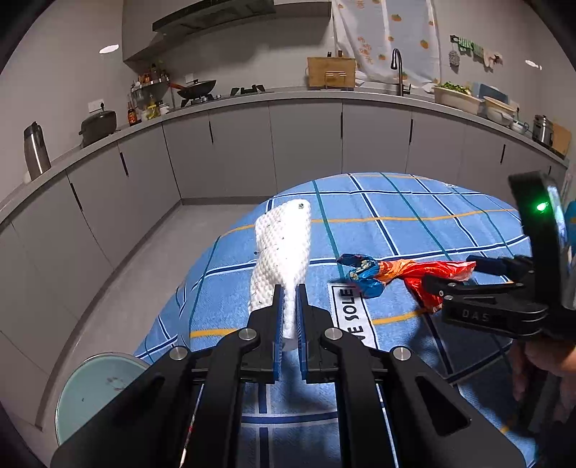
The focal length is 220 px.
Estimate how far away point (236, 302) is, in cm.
20.2
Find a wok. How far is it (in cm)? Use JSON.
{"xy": [198, 88], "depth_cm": 127.0}
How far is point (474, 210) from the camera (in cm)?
30.4
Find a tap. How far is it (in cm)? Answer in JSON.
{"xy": [401, 81], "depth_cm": 121.8}
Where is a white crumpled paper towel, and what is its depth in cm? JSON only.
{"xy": [283, 248], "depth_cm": 14.5}
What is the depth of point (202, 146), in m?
1.363
